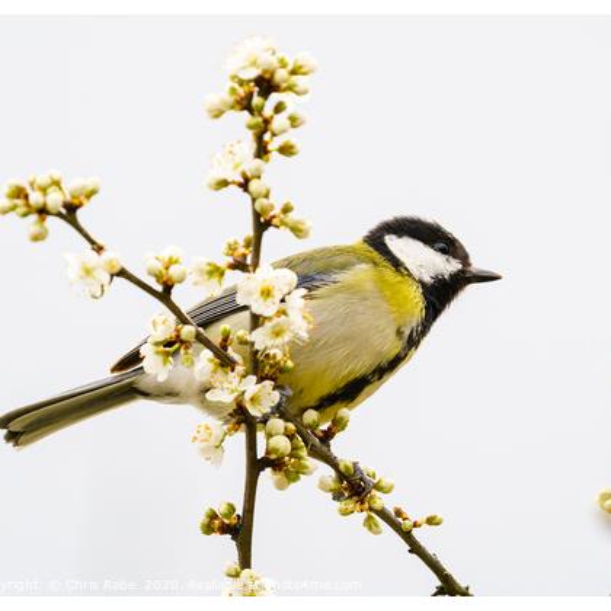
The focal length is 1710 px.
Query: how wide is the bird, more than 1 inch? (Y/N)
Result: Y.
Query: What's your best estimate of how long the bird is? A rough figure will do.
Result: Approximately 6 inches.
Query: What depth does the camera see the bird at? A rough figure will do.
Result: Approximately 18 inches.
